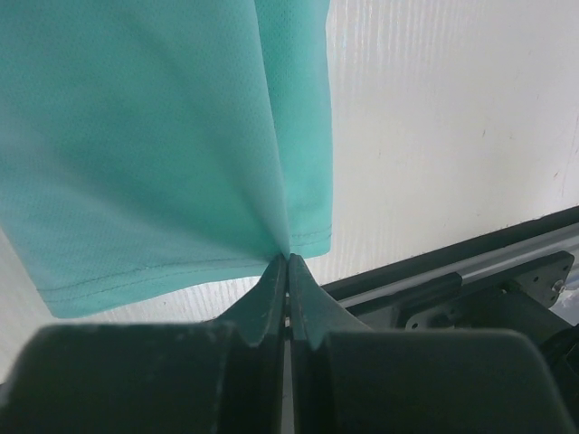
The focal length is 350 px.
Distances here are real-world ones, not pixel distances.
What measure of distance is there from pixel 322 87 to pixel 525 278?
0.294 metres

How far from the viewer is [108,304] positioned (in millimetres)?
169

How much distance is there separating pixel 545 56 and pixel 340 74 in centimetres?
14.8

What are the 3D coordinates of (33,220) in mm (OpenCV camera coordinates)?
(-105, -1, 142)

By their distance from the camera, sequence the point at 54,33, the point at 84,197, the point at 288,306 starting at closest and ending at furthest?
the point at 288,306, the point at 54,33, the point at 84,197

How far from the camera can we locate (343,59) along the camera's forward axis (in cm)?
17.7

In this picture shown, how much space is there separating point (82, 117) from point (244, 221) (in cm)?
7.8

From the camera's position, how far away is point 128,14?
12.5 centimetres

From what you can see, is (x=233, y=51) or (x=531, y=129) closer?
(x=233, y=51)

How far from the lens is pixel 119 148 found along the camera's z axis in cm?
14.4

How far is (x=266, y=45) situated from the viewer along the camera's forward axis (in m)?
0.144

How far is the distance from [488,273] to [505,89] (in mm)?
168

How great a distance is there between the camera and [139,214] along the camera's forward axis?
0.515 feet

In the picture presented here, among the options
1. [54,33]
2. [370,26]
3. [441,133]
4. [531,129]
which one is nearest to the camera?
[54,33]

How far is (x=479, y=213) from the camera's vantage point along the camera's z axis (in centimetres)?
27.3

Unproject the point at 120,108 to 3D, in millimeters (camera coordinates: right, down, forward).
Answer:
(-67, -45, 138)

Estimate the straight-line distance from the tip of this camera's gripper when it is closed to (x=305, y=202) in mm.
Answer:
46

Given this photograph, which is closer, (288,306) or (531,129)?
(288,306)

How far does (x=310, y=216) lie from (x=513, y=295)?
9.07 inches

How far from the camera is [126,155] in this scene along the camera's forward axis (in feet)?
0.480

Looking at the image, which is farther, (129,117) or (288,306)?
(129,117)

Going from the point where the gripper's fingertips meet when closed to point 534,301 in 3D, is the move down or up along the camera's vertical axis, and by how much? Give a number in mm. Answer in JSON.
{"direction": "down", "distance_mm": 52}

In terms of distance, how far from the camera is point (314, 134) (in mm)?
174

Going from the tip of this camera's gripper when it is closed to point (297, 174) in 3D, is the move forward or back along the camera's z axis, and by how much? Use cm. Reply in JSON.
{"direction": "forward", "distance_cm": 2.3}

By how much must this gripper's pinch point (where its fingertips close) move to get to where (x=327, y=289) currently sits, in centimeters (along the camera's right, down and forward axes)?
(2.8, 3.1, 10.0)

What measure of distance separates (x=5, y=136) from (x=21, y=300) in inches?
3.35

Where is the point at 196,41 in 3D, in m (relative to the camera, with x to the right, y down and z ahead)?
(-0.035, -0.068, 0.131)
